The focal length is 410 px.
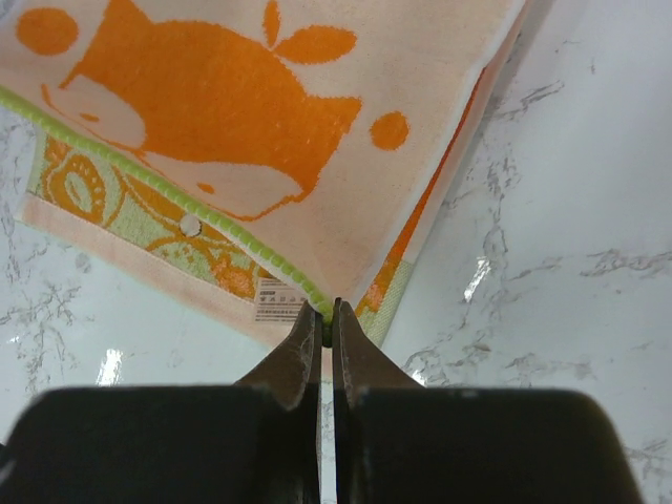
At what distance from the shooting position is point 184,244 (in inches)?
9.36

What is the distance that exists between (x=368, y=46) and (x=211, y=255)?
0.451ft

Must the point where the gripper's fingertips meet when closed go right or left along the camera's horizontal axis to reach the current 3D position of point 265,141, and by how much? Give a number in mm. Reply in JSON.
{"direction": "left", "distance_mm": 32}

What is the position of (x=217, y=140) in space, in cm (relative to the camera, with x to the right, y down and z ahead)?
(-5.9, -5.7, 20.7)

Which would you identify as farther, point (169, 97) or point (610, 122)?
point (169, 97)

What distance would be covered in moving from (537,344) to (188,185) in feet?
0.61

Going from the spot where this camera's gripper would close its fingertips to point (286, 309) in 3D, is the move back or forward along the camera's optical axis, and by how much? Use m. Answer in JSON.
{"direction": "forward", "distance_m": 0.077}

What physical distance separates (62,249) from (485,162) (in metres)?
0.26

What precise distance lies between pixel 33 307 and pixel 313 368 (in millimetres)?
280

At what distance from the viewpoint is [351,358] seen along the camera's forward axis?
9.2 centimetres

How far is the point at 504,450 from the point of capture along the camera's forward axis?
0.03 meters

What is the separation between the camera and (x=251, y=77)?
8.07 inches

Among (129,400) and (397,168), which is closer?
(129,400)

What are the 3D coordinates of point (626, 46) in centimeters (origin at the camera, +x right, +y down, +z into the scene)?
(12.6, -8.9, 17.5)

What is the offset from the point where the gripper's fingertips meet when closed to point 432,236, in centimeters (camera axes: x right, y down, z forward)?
(5.1, -2.9, 5.7)

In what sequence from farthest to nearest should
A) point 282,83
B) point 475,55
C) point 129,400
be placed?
point 282,83, point 475,55, point 129,400

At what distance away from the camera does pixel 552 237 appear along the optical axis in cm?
19.2

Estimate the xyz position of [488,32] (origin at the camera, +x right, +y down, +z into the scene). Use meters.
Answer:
(0.067, -0.096, 0.177)

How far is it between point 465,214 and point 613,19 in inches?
4.02

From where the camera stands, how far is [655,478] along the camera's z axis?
19.6cm

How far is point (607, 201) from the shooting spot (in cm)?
18.4

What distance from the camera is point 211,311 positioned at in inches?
9.58

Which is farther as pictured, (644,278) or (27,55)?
(27,55)

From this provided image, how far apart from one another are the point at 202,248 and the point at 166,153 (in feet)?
0.18

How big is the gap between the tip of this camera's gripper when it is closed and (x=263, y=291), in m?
0.09

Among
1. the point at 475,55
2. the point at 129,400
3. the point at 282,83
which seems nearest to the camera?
the point at 129,400

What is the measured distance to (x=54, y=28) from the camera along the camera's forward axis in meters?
0.21
